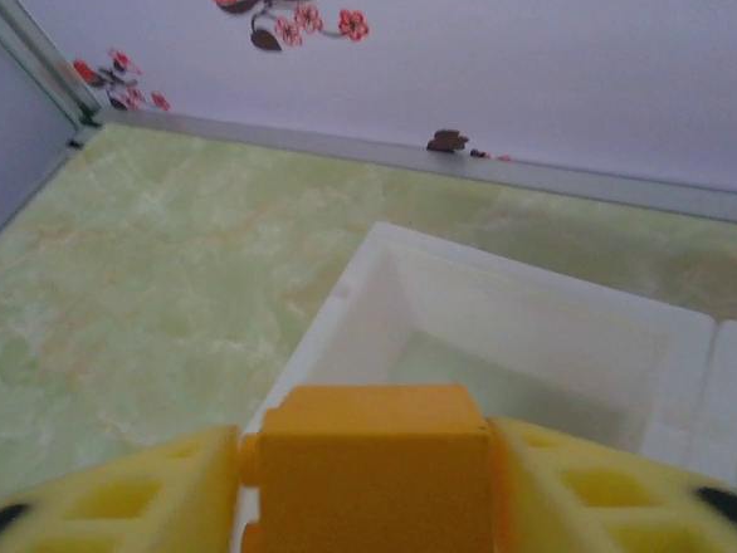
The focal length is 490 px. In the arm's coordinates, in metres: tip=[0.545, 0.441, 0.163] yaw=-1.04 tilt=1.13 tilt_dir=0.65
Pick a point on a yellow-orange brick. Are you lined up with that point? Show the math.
Yellow-orange brick: pixel (374, 465)
Where the gripper would land if lowered straight down: (359, 443)
Error right in the image ~ 0.004 m
Error up in the image ~ -0.007 m
Image right, in the arm's axes = (cos(yaw), sin(yaw)) = (cos(-1.04), sin(-1.04)) = (0.506, -0.862)
Image up, in the arm's axes = (-sin(yaw), cos(yaw)) = (0.862, 0.506)
Move = error right * image right + error up * image up = 0.004 * (0.506, -0.862) + (-0.007) * (0.862, 0.506) = (-0.004, -0.007) m
New position = tip + move = (0.545, 0.441) + (-0.004, -0.007) = (0.541, 0.434) m
Length of the move = sqrt((-0.004)**2 + (-0.007)**2) = 0.008 m
Lined up (within 0.02 m)? 0.008 < 0.02, so yes
